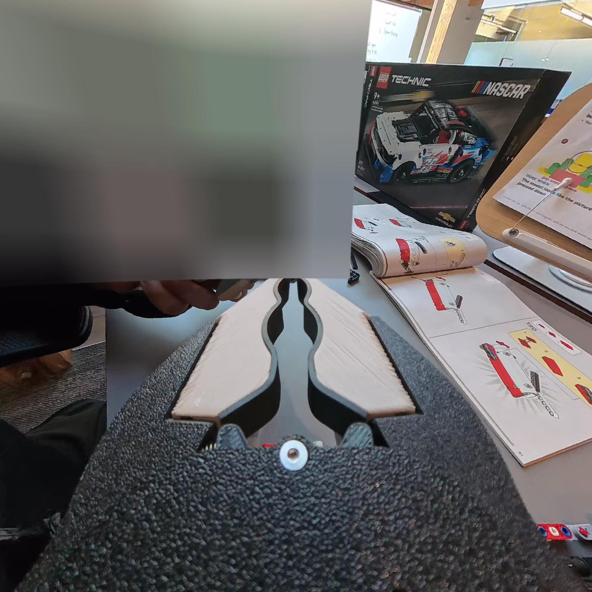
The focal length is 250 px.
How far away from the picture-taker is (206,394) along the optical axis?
6.8cm

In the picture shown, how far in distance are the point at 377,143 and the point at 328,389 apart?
77.1cm

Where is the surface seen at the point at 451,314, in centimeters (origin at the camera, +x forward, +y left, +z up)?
(33.2, -20.8, -2.5)

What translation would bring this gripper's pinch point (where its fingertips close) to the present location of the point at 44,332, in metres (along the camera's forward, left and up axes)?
(0.115, 0.271, -0.053)

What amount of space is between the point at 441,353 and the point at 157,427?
1.000ft

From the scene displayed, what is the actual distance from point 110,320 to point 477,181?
633mm

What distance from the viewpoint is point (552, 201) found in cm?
36.1

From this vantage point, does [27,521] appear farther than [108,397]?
No

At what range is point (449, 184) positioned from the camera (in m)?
0.52

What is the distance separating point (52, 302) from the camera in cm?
28.3

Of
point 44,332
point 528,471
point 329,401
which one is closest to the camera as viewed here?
point 329,401

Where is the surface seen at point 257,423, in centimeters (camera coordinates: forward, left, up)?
(7.1, 1.1, -3.7)

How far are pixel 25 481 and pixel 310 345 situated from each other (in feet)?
0.82

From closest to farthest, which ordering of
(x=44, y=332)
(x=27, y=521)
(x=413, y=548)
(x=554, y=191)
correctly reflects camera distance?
(x=413, y=548) < (x=27, y=521) < (x=44, y=332) < (x=554, y=191)

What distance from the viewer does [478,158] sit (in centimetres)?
46.0

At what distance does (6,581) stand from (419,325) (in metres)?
0.38

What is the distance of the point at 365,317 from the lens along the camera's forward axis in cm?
9.7

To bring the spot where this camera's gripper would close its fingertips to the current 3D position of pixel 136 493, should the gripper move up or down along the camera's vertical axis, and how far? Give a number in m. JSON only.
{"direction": "down", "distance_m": 0.050}

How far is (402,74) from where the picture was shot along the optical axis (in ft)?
1.83

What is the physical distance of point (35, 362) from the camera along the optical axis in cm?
87.0

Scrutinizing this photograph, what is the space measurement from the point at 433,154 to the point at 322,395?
643 mm

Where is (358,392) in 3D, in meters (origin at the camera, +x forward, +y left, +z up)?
(0.069, -0.017, -0.027)

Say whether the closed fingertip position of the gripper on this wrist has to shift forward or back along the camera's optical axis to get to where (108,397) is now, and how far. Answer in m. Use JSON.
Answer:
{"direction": "forward", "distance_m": 0.068}

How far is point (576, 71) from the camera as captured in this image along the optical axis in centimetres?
477.1

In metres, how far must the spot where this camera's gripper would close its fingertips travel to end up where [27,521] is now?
0.23

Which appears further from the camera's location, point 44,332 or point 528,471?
point 44,332
